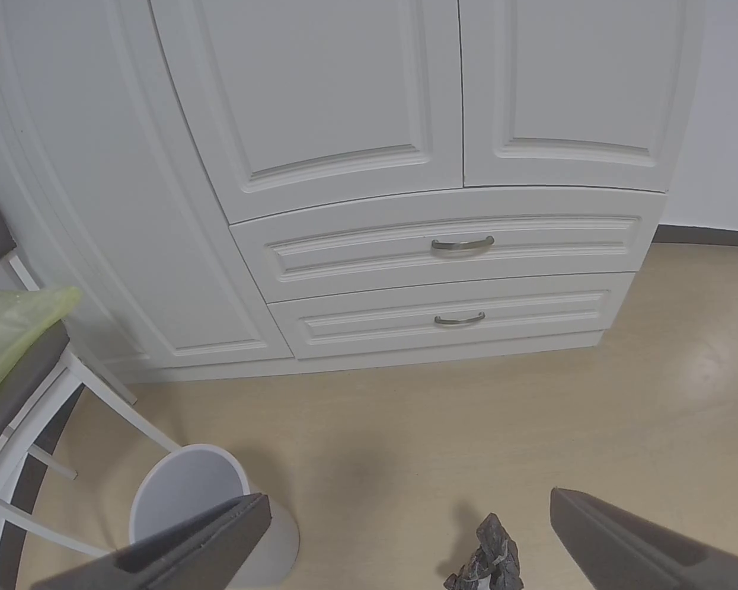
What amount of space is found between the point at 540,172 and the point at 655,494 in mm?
659

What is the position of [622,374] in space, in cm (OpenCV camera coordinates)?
(63.8, 18.0, 59.8)

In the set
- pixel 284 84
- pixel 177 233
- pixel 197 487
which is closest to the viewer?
pixel 284 84

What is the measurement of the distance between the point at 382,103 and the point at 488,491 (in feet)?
2.215

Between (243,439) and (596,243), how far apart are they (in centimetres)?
88.5

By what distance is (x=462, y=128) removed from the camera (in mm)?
403

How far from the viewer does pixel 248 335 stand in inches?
27.66

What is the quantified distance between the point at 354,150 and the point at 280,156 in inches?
4.32

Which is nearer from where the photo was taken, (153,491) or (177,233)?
(153,491)

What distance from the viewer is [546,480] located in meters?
0.467

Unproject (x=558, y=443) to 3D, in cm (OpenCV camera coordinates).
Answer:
(39.5, 30.2, 51.7)

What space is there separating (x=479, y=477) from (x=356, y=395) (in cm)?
34.3

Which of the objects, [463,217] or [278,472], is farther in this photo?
[278,472]

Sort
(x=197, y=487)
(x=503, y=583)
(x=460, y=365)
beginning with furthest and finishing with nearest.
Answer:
(x=460, y=365)
(x=197, y=487)
(x=503, y=583)

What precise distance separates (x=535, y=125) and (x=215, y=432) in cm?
92.8

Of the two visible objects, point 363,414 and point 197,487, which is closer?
point 197,487

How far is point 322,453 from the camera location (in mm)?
616

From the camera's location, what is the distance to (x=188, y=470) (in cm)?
42.8

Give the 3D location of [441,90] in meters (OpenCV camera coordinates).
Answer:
(0.090, -0.278, 0.373)

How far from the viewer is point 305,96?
1.279 ft

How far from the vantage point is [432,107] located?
0.389m

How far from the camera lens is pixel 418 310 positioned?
627 millimetres

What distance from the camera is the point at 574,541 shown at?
0.193ft
